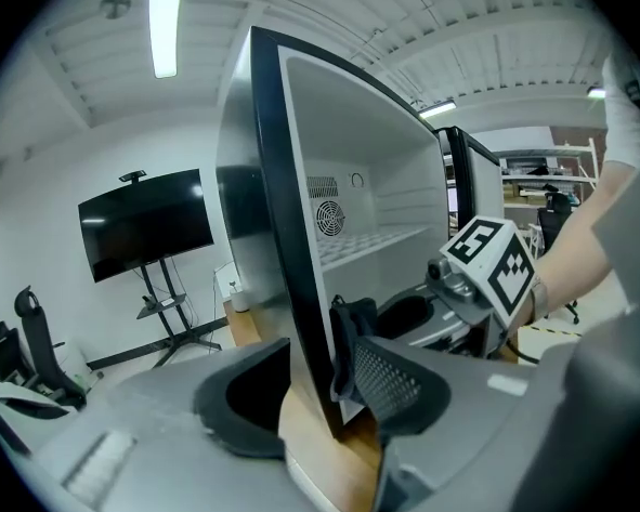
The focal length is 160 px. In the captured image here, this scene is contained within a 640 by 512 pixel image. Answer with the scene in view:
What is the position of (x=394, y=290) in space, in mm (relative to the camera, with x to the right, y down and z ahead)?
(232, 108, 477)

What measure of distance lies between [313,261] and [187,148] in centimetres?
235.3

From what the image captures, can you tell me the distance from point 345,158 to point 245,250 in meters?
0.326

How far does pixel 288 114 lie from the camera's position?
88 millimetres

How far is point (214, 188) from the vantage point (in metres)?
1.633

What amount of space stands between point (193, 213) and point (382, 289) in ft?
5.134

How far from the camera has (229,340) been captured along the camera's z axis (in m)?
1.562

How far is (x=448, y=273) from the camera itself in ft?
0.479

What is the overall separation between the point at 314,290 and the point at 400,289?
430mm

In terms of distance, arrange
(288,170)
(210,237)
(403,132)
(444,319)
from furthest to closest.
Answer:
(210,237), (403,132), (444,319), (288,170)

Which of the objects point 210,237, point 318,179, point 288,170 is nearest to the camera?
point 288,170

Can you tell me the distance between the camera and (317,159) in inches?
13.21

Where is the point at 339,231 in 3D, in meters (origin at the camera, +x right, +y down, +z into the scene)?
(0.047, -0.060, 0.388)

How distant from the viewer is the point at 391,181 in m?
0.392

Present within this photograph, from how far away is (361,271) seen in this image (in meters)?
0.463

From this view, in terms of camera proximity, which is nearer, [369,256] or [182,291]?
[369,256]

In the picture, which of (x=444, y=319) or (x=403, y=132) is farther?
(x=403, y=132)

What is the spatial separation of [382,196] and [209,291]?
1.992 m

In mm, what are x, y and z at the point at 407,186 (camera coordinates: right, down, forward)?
(220, -174, 364)

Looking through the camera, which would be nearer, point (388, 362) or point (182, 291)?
point (388, 362)

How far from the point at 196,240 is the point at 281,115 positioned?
1.579 meters

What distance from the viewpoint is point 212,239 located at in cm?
133.0

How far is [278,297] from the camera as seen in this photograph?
0.131m
